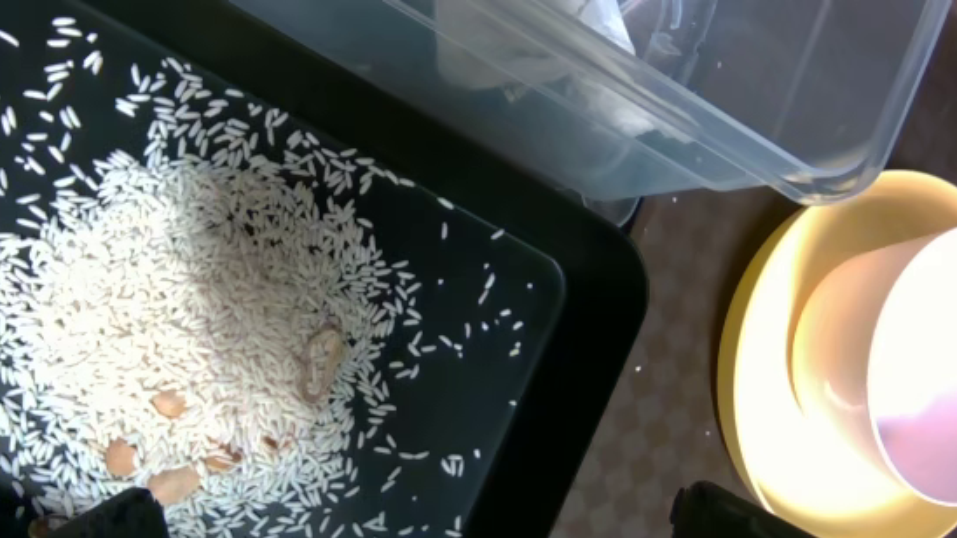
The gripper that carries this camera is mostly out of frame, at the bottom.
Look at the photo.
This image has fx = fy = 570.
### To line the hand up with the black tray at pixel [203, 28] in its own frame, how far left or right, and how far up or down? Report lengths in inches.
Left 2.7 in; up 3.0 in.

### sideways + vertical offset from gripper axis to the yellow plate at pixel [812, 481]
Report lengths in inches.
Right 7.8 in; down 4.8 in.

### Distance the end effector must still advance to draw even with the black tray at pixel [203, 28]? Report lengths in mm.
132 mm.

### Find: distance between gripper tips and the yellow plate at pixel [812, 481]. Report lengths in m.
0.273 m.

